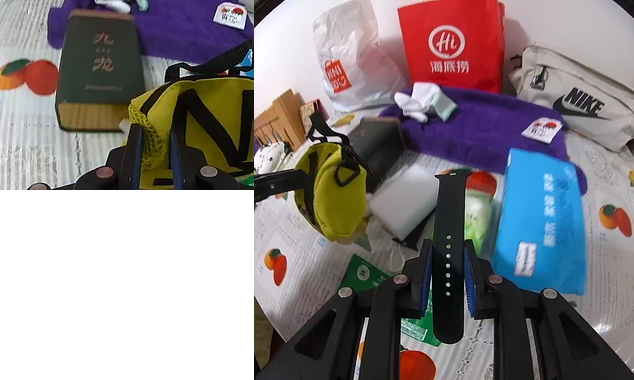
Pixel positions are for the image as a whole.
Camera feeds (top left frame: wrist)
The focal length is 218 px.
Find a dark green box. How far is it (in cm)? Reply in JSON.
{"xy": [99, 73], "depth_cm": 18.3}
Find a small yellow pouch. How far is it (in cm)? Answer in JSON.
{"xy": [214, 126], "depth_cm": 12.3}
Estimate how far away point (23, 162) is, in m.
0.168
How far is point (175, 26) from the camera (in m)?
0.354
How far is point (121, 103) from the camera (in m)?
0.173
